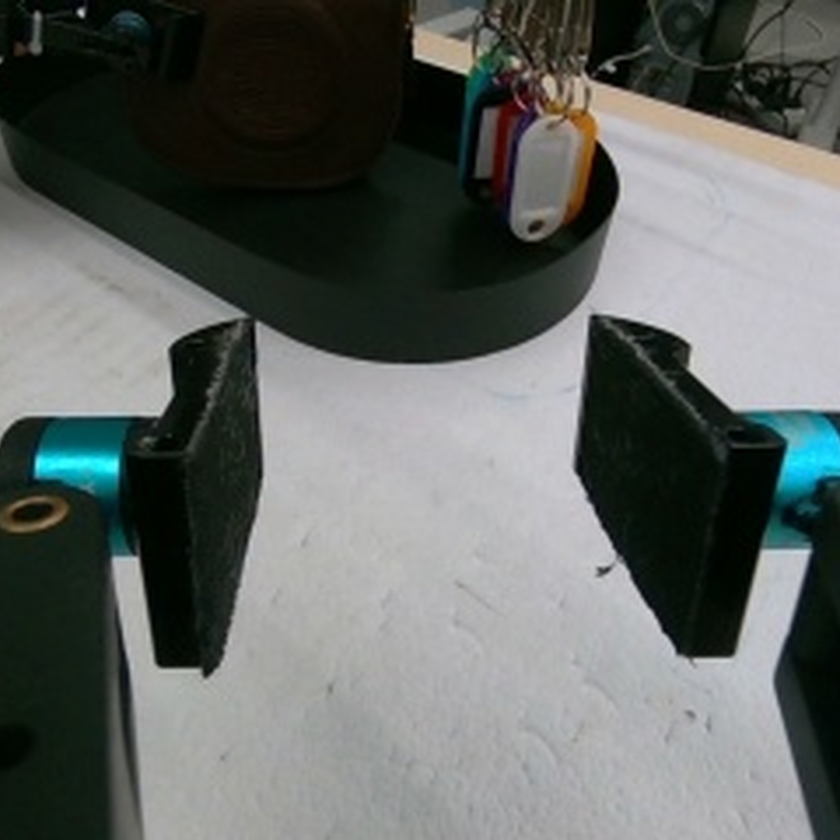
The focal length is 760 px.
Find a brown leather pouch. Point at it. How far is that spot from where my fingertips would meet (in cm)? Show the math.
Where the fingertips would meet: pixel (420, 463), depth ≈ 11.2 cm
Brown leather pouch: pixel (274, 120), depth ≈ 29.6 cm
Ahead = object depth - fingertip depth = 29.6 - 11.2 = 18.4 cm
Right of the fingertips ≈ -4.2 cm
Down from the fingertips ≈ -12.3 cm
Distance = √(ahead² + right² + down²) = √(18.4² + (-4.2)² + (-12.3)²) = 22.5 cm
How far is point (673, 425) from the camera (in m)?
0.086
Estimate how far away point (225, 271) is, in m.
0.265
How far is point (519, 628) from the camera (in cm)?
19.0
